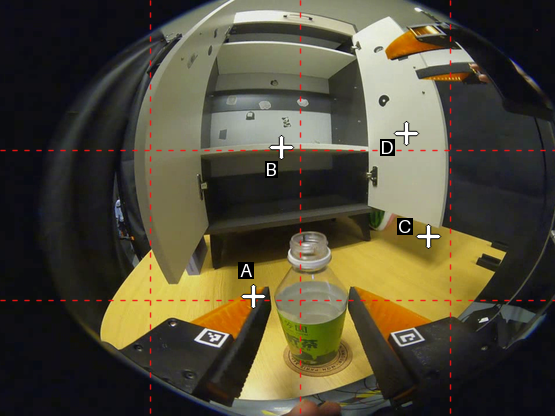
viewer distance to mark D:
31.3 centimetres.
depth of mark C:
47.4 centimetres.
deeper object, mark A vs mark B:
Mark B.
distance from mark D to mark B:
29.9 centimetres.
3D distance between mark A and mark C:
63.7 centimetres.
